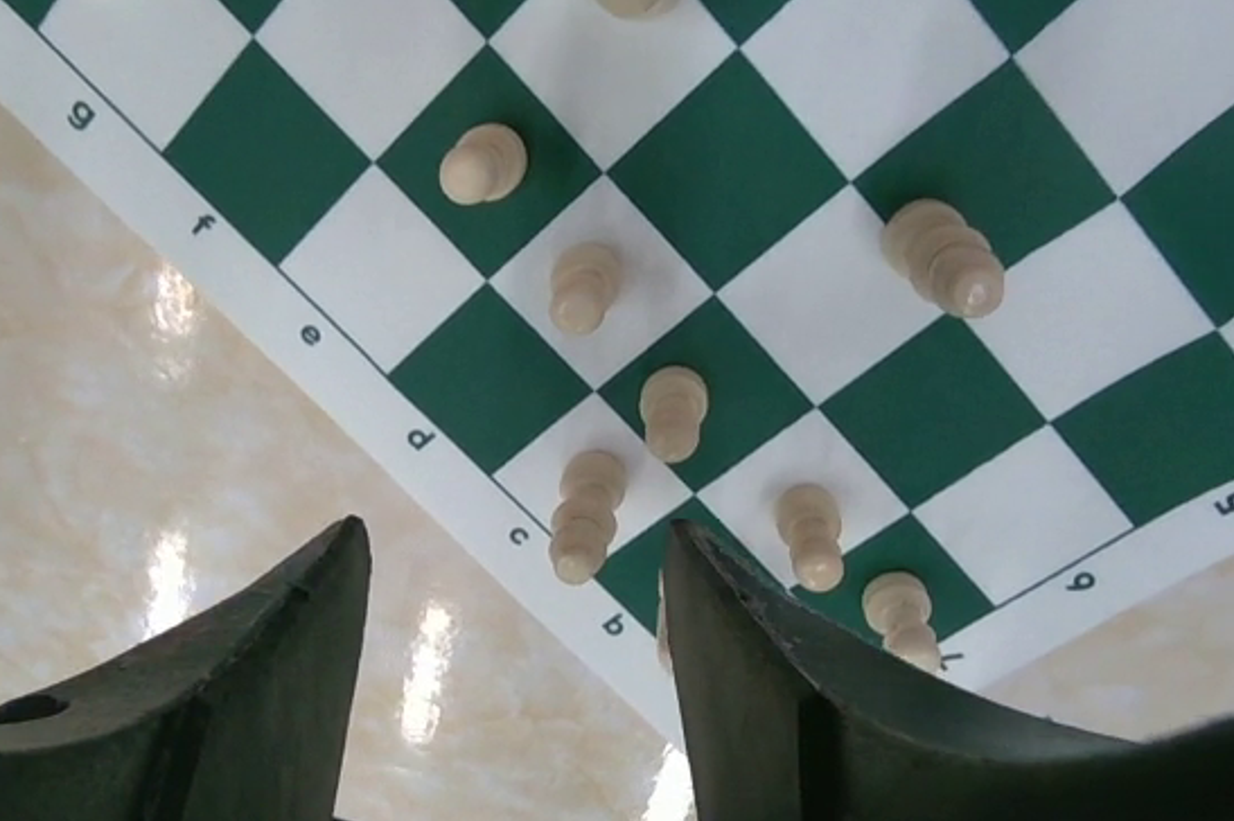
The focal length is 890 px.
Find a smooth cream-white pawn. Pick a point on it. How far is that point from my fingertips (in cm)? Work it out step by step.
Where the fingertips would meet: pixel (516, 538), depth ≈ 14.9 cm
Smooth cream-white pawn: pixel (592, 483), depth ≈ 21.5 cm
Forward = object depth - fingertip depth = 21.5 - 14.9 = 6.6 cm
Right of the fingertips ≈ 1.7 cm
Down from the fingertips ≈ -0.4 cm
Distance = √(forward² + right² + down²) = √(6.6² + 1.7² + (-0.4)²) = 6.8 cm
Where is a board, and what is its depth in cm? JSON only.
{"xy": [1023, 48], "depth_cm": 17.2}
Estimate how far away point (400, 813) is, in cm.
28.8
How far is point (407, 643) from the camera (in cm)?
25.9
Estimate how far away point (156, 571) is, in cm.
26.2
